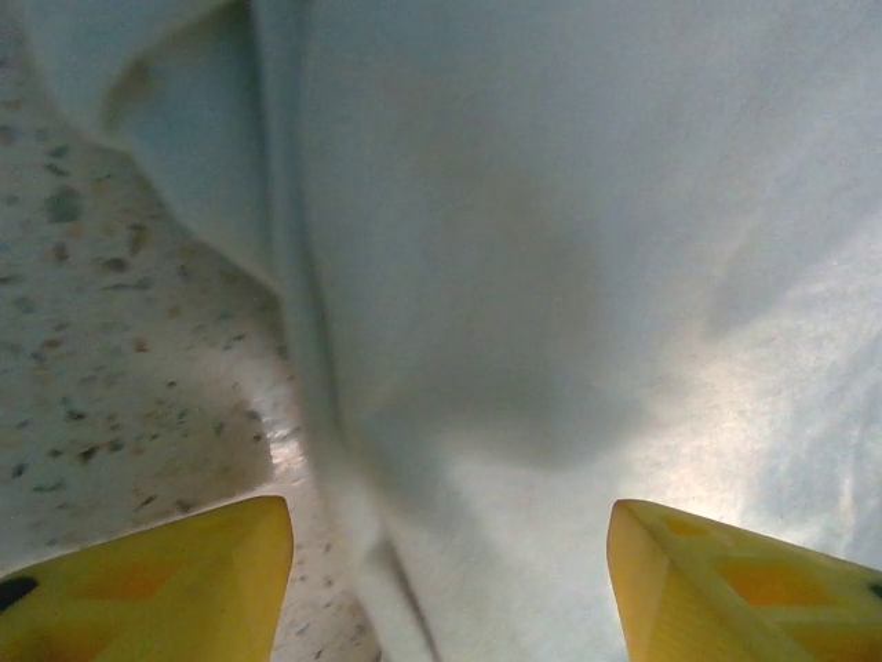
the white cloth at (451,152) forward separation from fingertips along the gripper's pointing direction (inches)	1.1
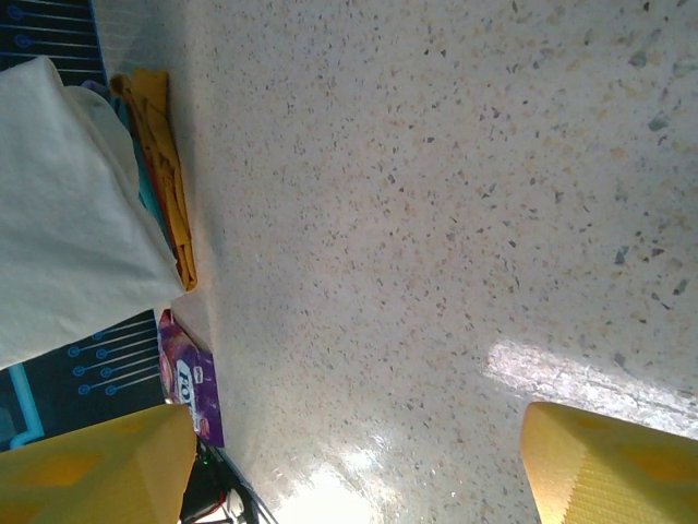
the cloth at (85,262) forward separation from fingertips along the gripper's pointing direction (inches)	9.2
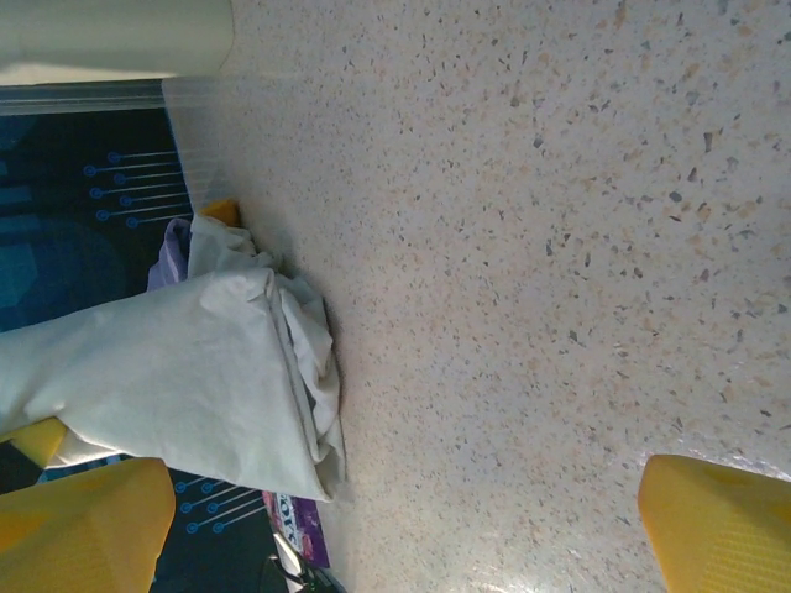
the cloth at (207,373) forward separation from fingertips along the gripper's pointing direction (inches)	10.4
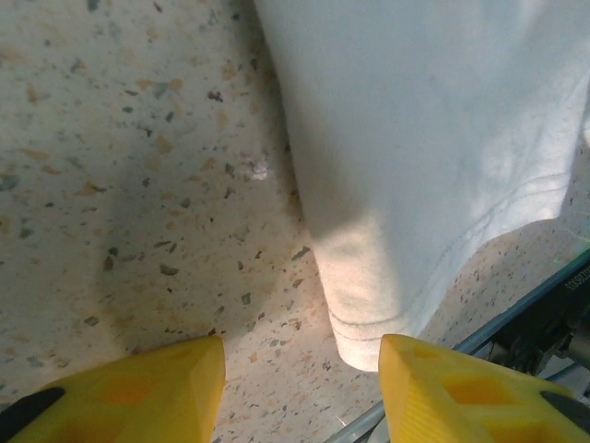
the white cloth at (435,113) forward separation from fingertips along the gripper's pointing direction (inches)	1.0
